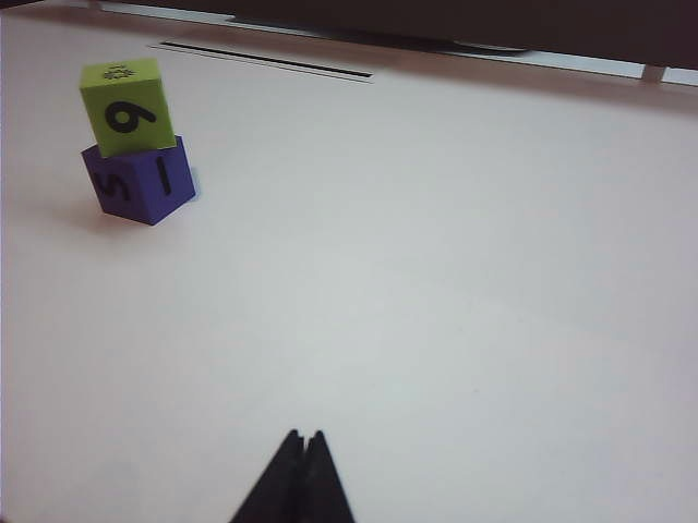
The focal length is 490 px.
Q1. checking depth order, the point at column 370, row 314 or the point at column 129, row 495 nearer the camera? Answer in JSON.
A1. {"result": "point at column 129, row 495"}

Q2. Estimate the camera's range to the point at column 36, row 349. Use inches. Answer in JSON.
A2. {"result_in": 10.8}

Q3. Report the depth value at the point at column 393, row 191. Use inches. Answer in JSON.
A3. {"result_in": 16.1}

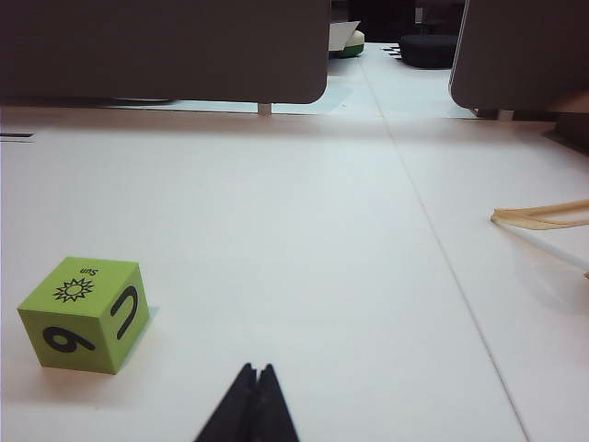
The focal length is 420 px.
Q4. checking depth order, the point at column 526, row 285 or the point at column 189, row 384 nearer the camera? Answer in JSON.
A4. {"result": "point at column 189, row 384"}

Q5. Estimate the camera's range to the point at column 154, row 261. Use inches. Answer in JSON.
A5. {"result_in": 14.2}

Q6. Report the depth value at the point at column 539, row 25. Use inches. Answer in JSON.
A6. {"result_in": 24.8}

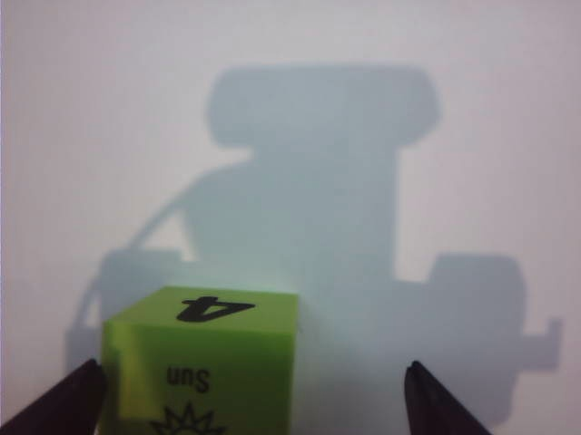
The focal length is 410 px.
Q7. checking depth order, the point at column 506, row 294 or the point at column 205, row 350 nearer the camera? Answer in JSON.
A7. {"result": "point at column 205, row 350"}

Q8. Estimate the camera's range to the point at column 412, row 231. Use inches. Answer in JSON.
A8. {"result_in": 6.2}

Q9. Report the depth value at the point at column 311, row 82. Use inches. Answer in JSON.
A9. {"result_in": 6.2}

